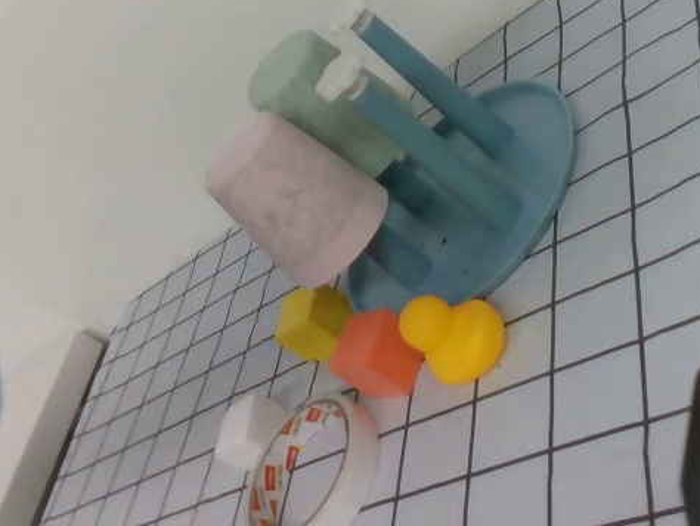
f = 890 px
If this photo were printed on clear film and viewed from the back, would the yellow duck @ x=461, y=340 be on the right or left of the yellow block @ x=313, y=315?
left
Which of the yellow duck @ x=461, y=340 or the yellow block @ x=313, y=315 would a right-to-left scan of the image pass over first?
the yellow duck
